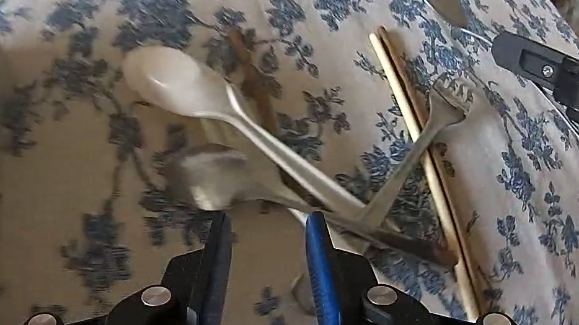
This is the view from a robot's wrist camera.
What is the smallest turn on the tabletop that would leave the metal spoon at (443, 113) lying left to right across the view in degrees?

46 deg

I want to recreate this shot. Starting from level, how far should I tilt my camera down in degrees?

61 deg

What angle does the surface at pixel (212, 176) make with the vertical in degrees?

74 deg

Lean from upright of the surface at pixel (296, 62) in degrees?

90 deg

